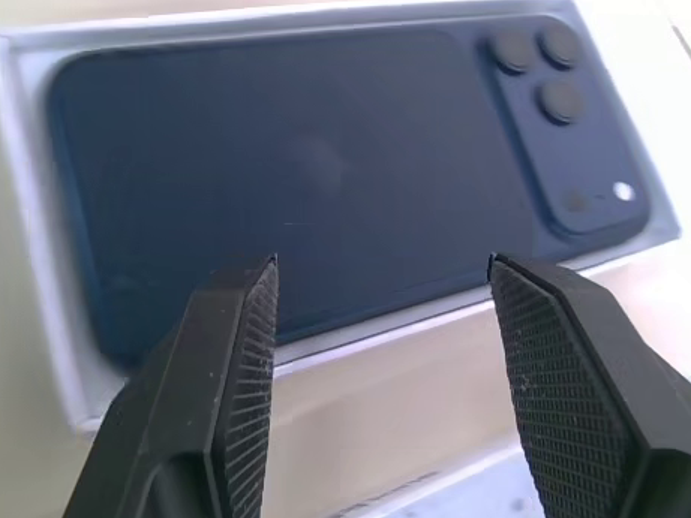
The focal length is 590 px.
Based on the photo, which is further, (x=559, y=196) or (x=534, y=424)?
(x=559, y=196)

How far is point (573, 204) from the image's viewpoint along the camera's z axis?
0.162 metres

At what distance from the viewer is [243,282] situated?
0.079 m

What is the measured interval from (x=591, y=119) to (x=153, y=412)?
15.8 cm

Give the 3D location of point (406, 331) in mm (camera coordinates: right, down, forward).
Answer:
(14, 17, 138)

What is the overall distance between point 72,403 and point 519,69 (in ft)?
0.447

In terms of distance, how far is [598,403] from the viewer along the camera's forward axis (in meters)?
0.063

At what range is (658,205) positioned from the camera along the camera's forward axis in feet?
0.595

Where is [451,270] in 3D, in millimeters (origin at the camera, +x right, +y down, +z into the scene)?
(24, 2, 136)

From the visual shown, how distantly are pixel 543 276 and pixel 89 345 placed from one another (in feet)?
0.265

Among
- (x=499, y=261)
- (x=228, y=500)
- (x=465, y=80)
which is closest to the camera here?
(x=228, y=500)

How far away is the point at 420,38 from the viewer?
150 mm

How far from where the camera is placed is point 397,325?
0.448 feet

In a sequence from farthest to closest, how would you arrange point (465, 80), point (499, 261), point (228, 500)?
point (465, 80) → point (499, 261) → point (228, 500)

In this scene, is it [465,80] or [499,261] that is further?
[465,80]

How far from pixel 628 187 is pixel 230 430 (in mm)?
151

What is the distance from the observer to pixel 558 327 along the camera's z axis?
73 millimetres

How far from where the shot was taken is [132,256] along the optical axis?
112 mm

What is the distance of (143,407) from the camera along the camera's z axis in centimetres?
6.2

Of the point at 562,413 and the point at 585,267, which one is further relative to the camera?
the point at 585,267

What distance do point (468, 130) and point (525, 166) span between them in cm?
2.0

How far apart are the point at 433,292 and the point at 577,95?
3.31 inches

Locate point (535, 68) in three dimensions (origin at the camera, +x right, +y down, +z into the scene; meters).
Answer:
(0.055, -0.055, 0.170)
